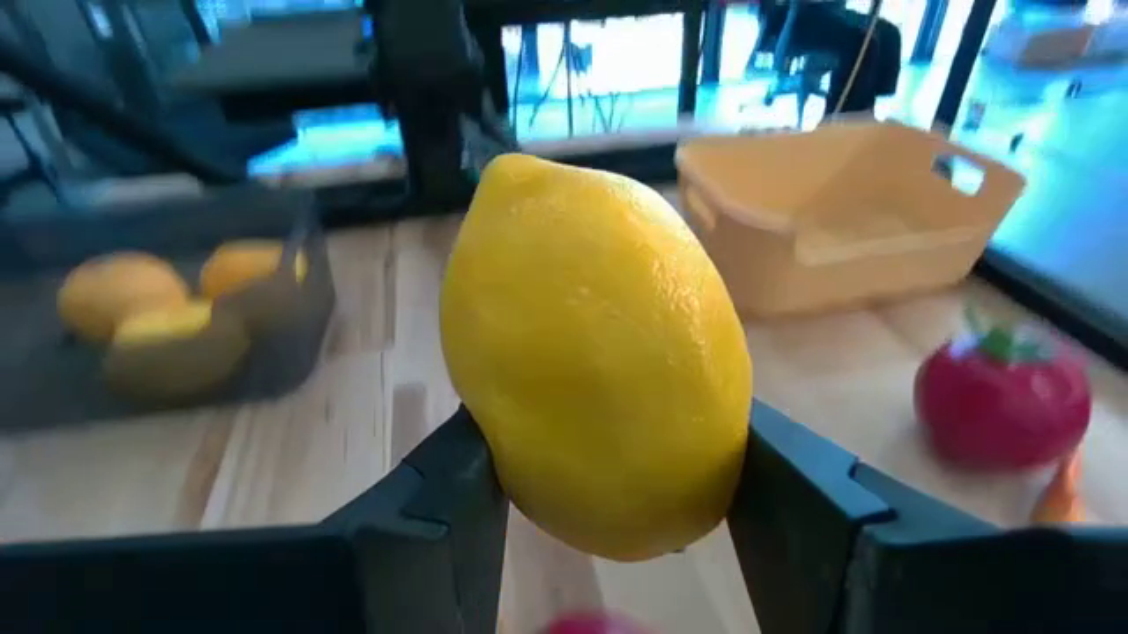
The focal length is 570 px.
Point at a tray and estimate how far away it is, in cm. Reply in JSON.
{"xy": [53, 384], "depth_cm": 29.8}
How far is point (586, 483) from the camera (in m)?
0.081
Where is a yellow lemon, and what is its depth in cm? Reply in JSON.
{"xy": [596, 353], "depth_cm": 7.7}
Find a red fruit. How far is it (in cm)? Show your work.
Position in the image: (1000, 390)
Endpoints: (1002, 328), (1002, 469)
Size in pixels = 469 − 328 = 141 px
Physical size ≈ 6.4 cm
Depth = focal length × physical size / size in pixels = 570 × 6.4 / 141 = 25.9 cm
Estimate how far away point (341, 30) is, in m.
0.913
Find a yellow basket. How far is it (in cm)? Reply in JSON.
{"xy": [832, 221], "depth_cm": 47.1}
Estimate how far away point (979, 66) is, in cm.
390.8
